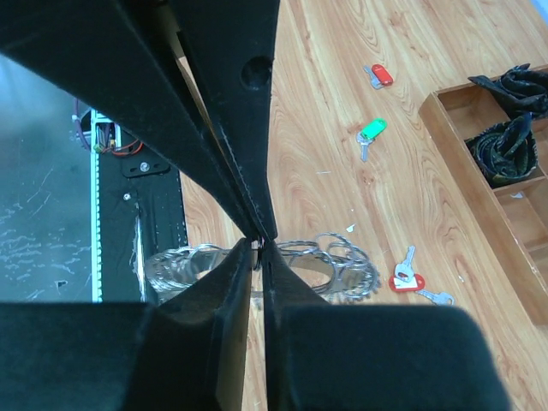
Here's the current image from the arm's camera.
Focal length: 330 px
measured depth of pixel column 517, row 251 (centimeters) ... 41.7
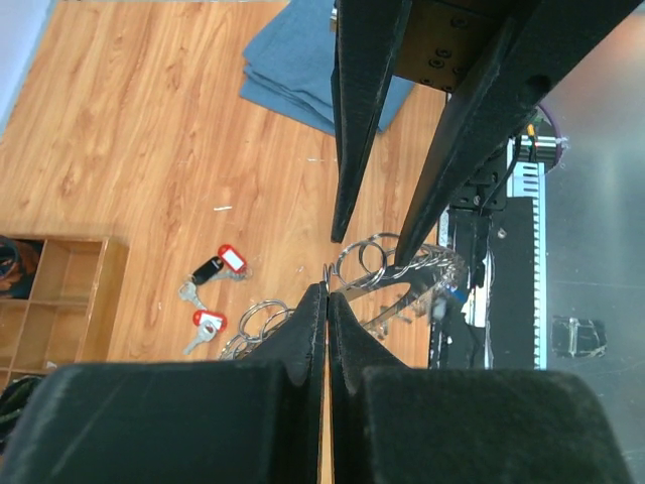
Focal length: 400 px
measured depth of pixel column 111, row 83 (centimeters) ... 64.6
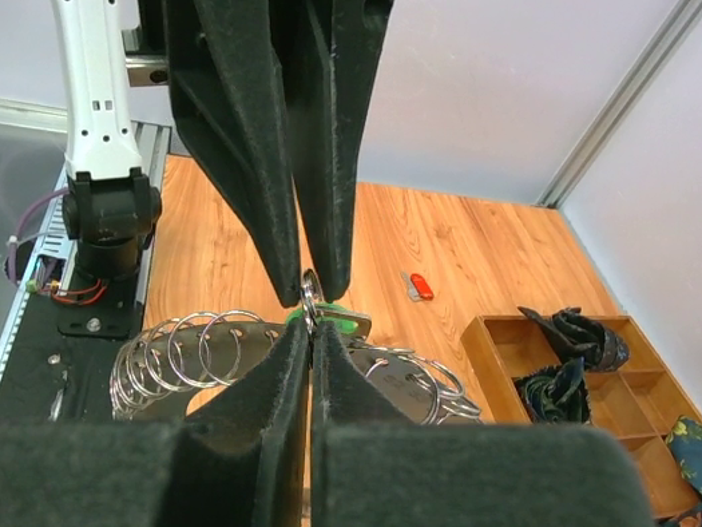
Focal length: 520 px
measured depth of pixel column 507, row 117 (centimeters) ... 89.6
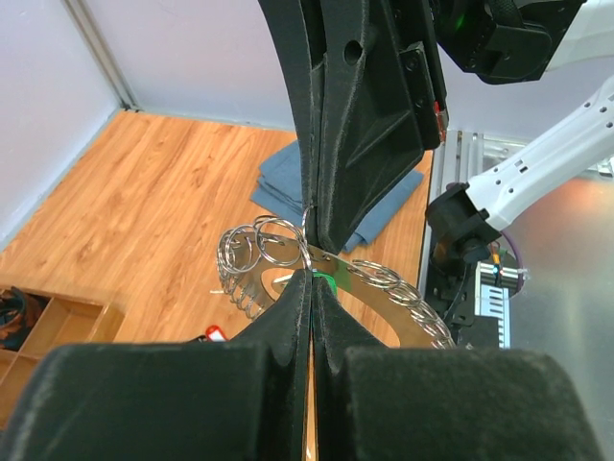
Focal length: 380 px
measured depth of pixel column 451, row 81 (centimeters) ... 68.2
